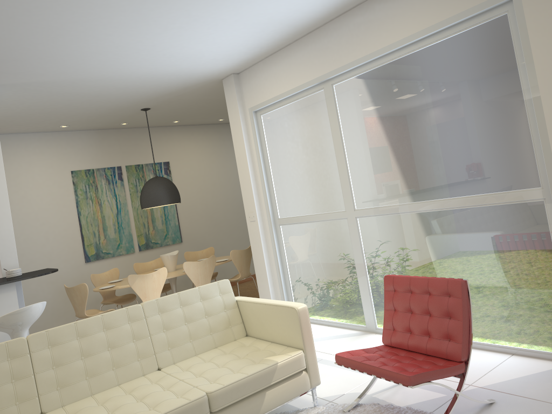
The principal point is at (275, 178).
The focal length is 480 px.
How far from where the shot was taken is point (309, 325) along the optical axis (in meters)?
3.43

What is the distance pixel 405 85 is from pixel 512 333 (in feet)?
7.31

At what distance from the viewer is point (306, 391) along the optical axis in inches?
132

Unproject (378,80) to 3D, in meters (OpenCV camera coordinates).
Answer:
(0.97, -0.93, 4.49)

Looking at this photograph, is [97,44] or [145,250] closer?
[97,44]

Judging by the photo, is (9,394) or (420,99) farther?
(420,99)

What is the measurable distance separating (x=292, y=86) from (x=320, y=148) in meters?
0.78

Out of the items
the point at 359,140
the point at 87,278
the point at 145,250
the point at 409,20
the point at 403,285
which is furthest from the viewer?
the point at 145,250

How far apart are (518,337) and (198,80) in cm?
452

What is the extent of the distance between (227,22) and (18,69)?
211 cm

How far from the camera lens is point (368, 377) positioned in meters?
3.79

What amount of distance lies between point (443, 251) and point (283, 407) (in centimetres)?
187

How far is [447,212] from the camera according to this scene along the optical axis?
13.4 feet

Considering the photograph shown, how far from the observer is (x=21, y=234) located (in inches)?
283

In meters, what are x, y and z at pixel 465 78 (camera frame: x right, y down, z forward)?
(1.52, -0.80, 3.82)

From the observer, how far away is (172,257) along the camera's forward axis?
7.05 meters

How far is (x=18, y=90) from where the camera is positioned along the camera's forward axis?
17.4 feet

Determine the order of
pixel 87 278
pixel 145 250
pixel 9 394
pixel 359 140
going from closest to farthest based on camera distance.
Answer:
pixel 9 394 < pixel 359 140 < pixel 87 278 < pixel 145 250

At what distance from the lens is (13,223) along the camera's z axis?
714cm

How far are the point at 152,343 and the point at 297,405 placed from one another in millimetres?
1165

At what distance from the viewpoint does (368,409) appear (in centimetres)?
323

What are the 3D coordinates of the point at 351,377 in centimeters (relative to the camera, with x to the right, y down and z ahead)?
(61, 160, 386)

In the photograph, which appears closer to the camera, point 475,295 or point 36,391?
point 36,391
